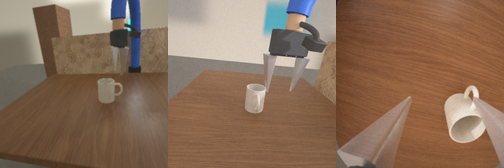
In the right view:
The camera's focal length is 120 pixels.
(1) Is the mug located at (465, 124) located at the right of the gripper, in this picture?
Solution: yep
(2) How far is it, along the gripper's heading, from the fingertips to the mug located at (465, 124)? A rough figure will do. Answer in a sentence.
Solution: Counting only the direction the gripper points, the mug located at (465, 124) is ahead of the jaw tips by 7 centimeters.
